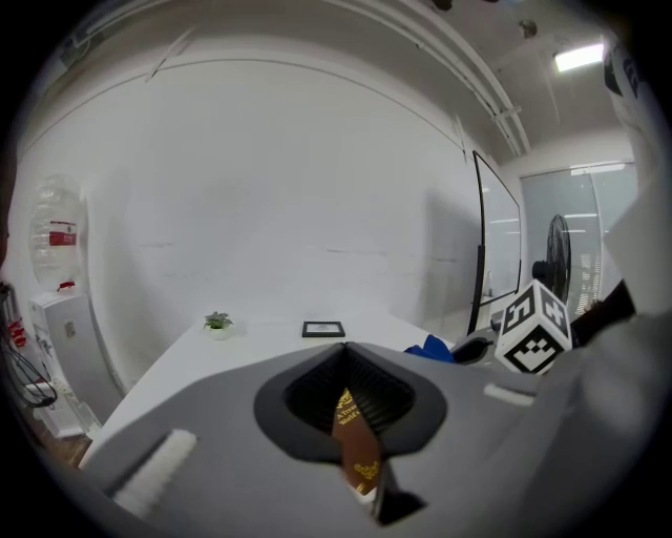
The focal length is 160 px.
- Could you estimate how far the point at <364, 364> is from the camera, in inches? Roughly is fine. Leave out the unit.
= 3
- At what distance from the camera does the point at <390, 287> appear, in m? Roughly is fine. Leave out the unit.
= 0.80
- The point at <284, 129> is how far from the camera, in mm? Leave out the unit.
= 543
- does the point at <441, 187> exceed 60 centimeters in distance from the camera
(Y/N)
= Y
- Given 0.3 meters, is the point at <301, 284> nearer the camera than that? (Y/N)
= N
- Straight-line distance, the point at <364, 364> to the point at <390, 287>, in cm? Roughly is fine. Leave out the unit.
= 76
